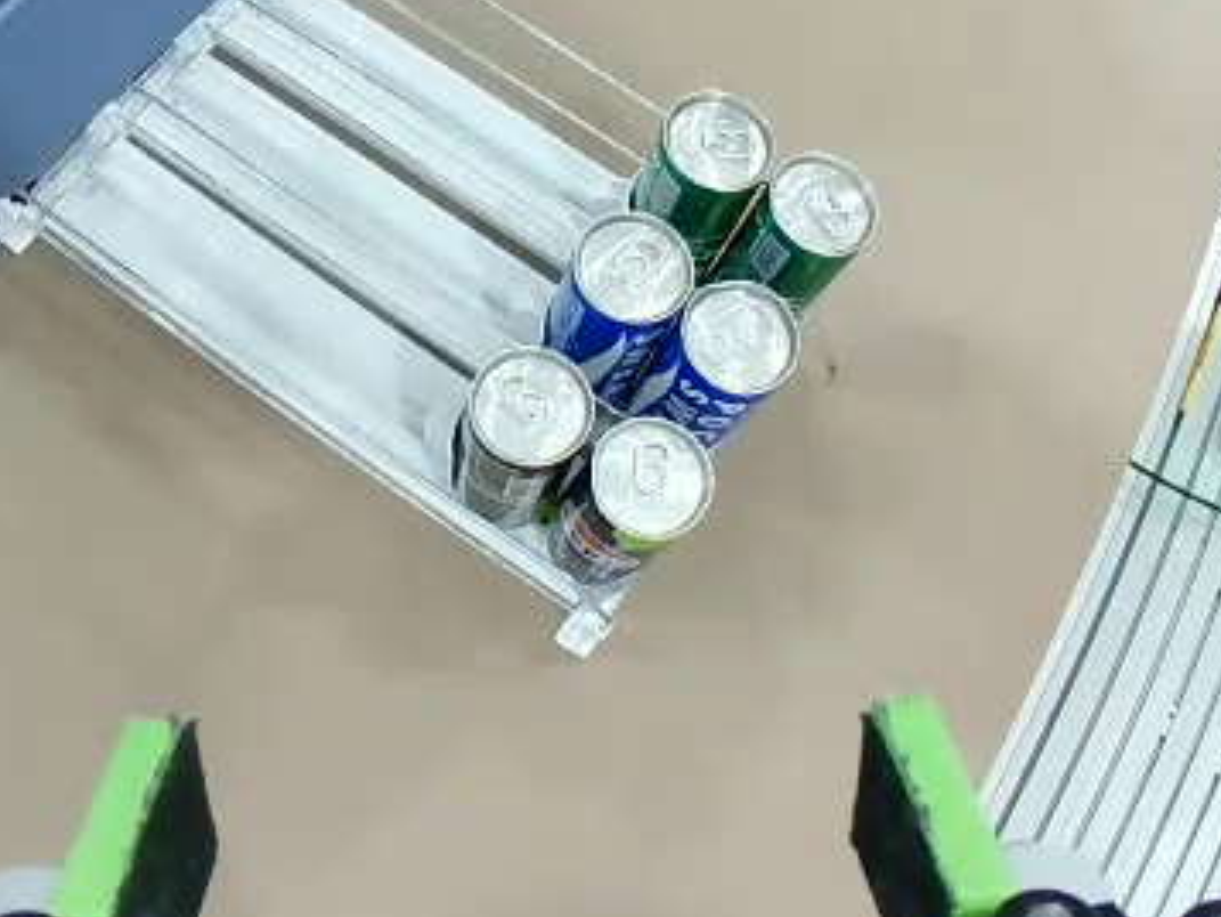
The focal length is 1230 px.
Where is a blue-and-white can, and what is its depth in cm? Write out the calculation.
Position in the image: (624, 285)
Opposite edges: (567, 269), (665, 332)
Apparent size = √((665 − 567)² + (332 − 269)²) = 117 px
Real size ≈ 4.8 cm
Depth = focal length × real size / apparent size = 1230 × 4.8 / 117 = 50.5 cm
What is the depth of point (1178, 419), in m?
0.844
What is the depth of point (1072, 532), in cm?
65.3
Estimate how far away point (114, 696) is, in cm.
55.1
